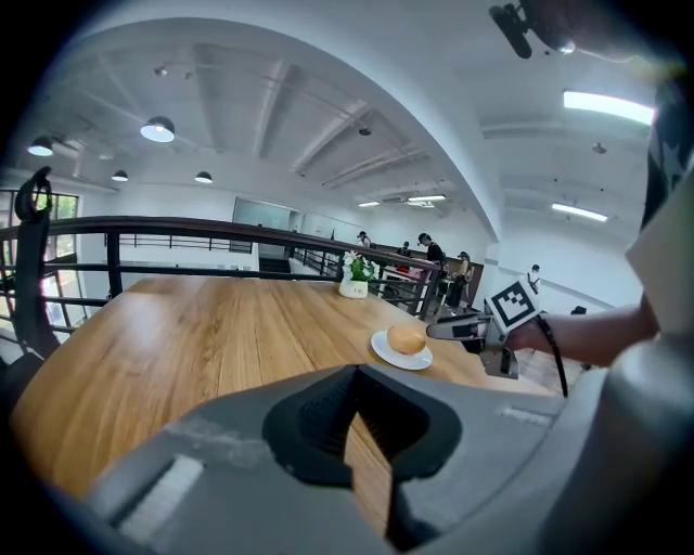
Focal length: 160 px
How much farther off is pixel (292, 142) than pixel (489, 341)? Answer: 357.9 cm
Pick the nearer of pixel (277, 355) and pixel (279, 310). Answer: pixel (277, 355)
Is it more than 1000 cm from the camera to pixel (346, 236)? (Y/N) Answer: N
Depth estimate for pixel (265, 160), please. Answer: 457.3 cm
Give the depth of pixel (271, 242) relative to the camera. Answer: 75.5 cm
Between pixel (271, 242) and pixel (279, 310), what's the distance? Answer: 45.4 cm
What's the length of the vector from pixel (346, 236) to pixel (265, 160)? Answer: 406.8 cm
